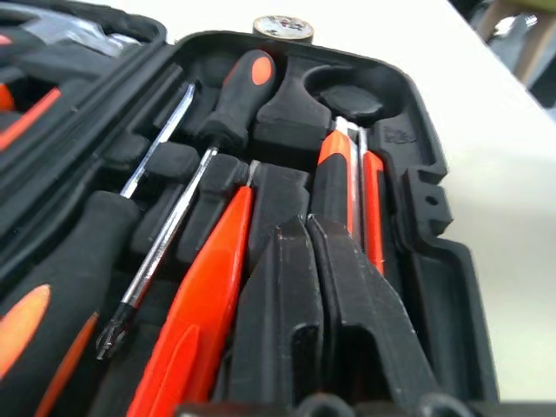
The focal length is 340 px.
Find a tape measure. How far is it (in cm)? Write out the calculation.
Pixel: (287, 28)
Endpoints: (253, 23), (313, 31)
Span in the image = sqrt((313 - 253)**2 + (31 - 23)**2) = 61 px
True span ~ 4.1 cm
Distance from the camera = focal length * true span / span in the image = 340 * 4.1 / 61 = 22.9 cm
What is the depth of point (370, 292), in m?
0.063
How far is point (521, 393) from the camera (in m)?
0.100
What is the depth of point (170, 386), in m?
0.077
